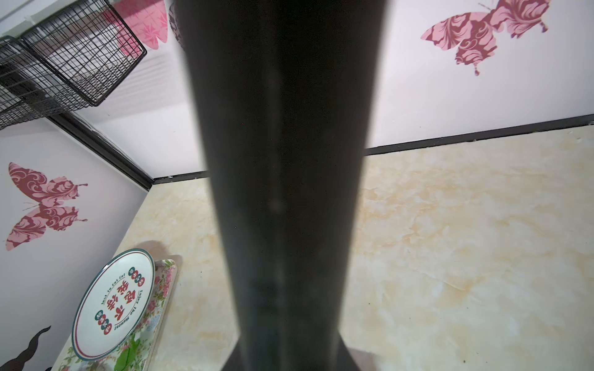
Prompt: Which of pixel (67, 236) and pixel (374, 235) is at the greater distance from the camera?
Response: pixel (67, 236)

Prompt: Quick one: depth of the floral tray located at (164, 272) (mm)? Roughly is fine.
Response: ~488 mm

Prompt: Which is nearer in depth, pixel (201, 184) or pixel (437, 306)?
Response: pixel (437, 306)

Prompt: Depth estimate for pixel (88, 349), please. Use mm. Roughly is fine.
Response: ~409 mm

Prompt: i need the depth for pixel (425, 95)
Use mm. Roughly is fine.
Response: ~440 mm

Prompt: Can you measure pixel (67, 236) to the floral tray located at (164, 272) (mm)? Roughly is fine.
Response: ~283 mm

